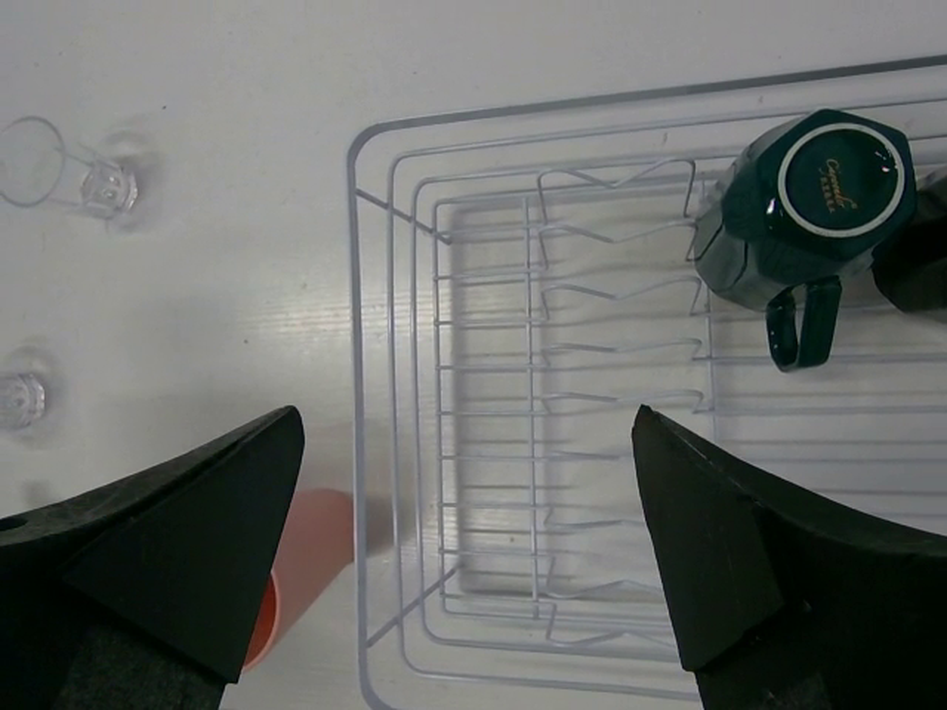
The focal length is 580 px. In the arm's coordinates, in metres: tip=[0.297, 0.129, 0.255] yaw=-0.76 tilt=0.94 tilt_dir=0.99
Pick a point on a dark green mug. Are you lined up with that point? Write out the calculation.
Dark green mug: pixel (807, 200)
Spot straight below the gripper: (568, 394)
Offset right in the picture ≈ 0.112 m
Offset up in the picture ≈ 0.084 m
Picture right, in the arm's axes = (cos(yaw), sin(yaw)) = (cos(-0.76), sin(-0.76)) = (0.725, -0.689)
Picture up, in the arm's axes = (-sin(yaw), cos(yaw)) = (0.689, 0.725)
Move = offset right × picture right + offset up × picture up = 0.112 × (0.725, -0.689) + 0.084 × (0.689, 0.725) = (0.139, -0.016) m
Target = tip + move = (0.297, 0.129) + (0.139, -0.016) = (0.436, 0.113) m
Distance to move = √(0.139² + (-0.016)²) = 0.140 m
Lined up (within 0.02 m)? 0.140 ≥ 0.02, so no
